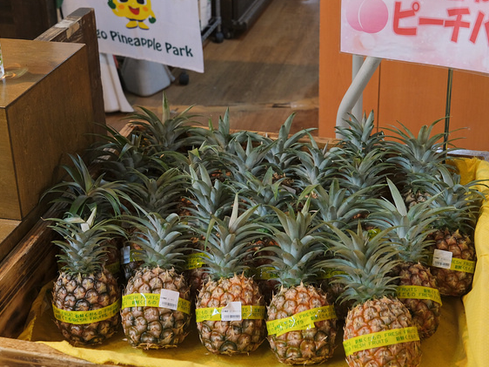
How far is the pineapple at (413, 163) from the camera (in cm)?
160.6
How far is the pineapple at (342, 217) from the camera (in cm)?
141.0
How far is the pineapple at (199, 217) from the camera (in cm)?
146.0
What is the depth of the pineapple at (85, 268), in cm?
136.5
